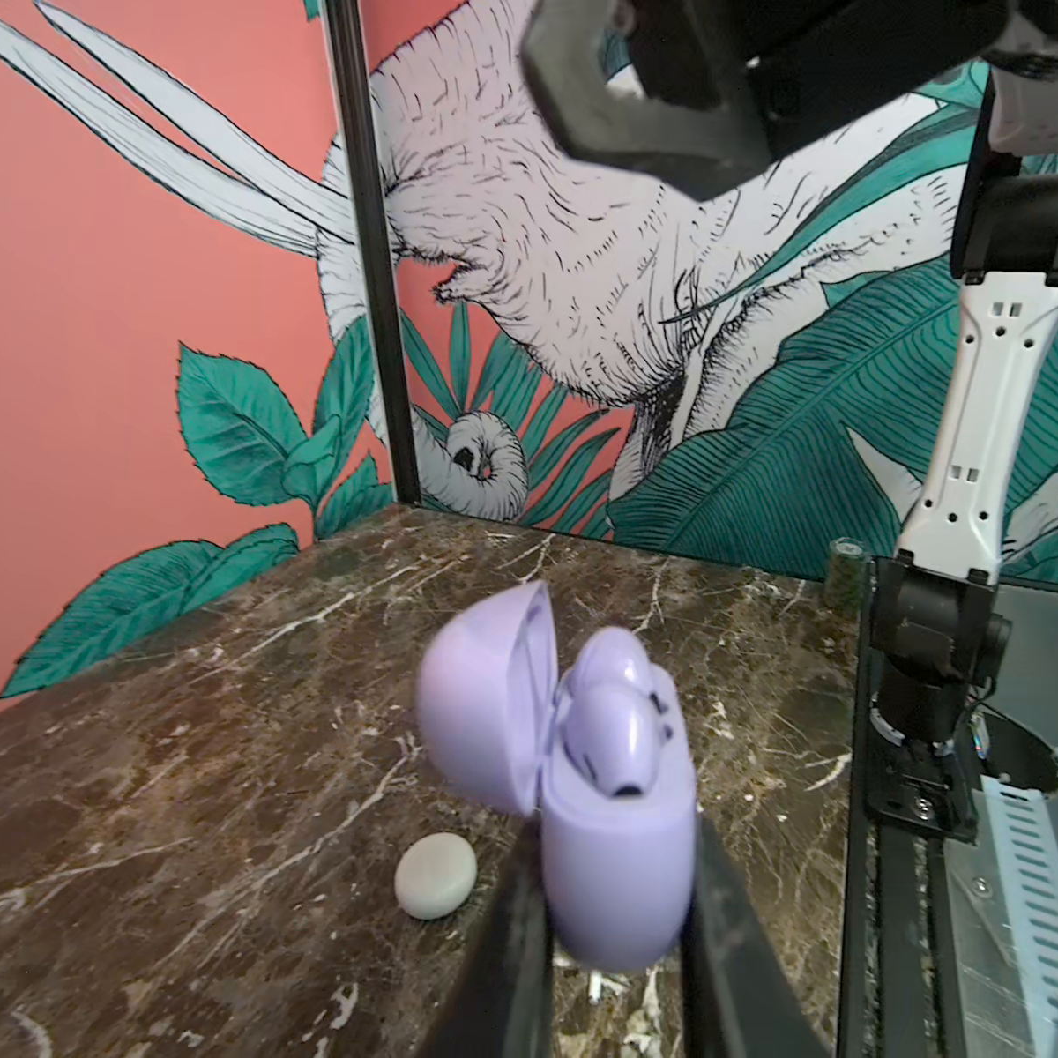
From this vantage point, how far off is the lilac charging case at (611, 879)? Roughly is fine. 7 centimetres
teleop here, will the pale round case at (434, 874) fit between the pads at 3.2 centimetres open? No
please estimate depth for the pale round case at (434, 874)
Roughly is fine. 37 centimetres
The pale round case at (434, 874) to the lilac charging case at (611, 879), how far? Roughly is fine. 37 centimetres
